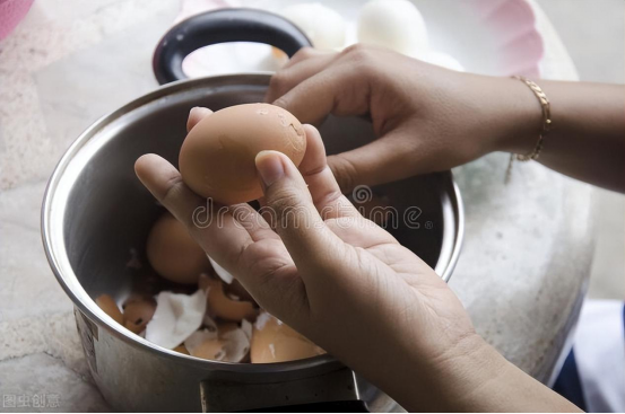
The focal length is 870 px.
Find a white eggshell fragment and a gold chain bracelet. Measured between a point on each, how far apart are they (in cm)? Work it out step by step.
White eggshell fragment: at (175, 318), depth ≈ 49.1 cm
Gold chain bracelet: at (543, 131), depth ≈ 50.8 cm
Difference in the image plane ≈ 23.7 cm
Depth difference = 50.8 − 49.1 = 1.7 cm
Distance = √(difference in the image plane² + depth difference²) = √(23.7² + 1.7²) = 23.8 cm
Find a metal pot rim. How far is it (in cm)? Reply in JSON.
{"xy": [88, 302], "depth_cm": 39.1}
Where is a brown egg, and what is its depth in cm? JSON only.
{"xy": [237, 150], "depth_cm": 40.1}
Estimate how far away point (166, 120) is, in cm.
49.1
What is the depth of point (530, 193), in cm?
56.2
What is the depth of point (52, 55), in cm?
58.4
